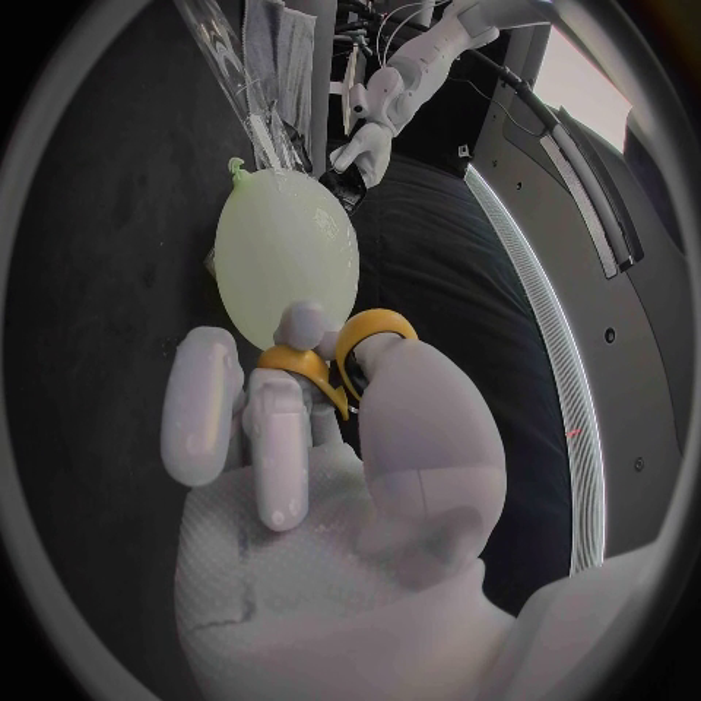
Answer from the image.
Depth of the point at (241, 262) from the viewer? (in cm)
About 14.6 cm.
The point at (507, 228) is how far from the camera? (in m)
About 1.431 m.
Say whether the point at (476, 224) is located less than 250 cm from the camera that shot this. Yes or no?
Yes.
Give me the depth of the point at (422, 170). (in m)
About 1.875 m.
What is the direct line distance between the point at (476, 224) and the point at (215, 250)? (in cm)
About 219.7 cm.
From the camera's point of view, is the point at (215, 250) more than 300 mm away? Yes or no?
No.
